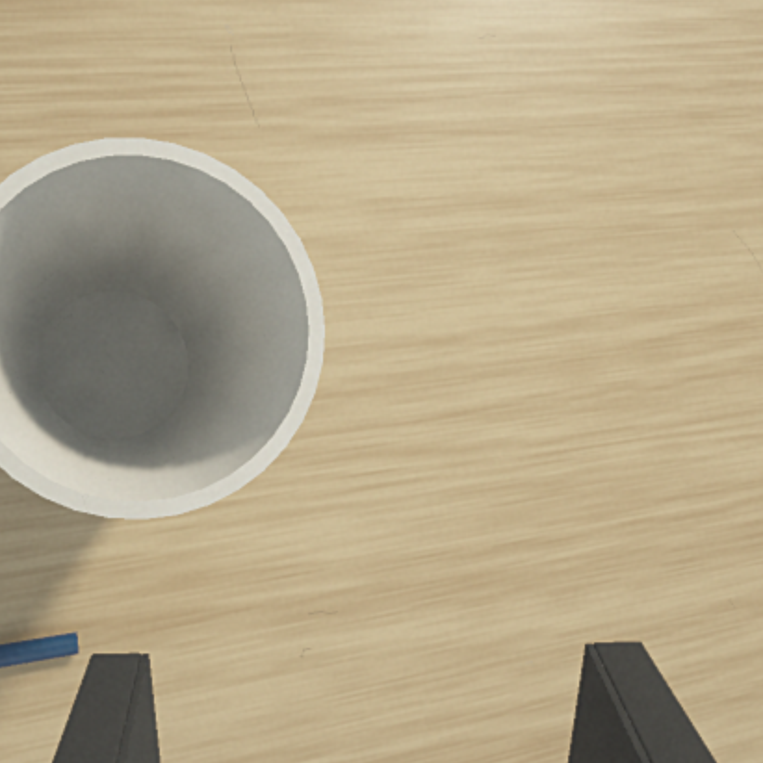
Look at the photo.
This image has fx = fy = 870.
the cup camera depth (m) = 0.24
the spot at (485, 323) camera depth (m) = 0.27
the spot at (507, 201) camera depth (m) = 0.27
the spot at (277, 600) camera depth (m) = 0.25
required lateral move for the spot at (277, 600) = left
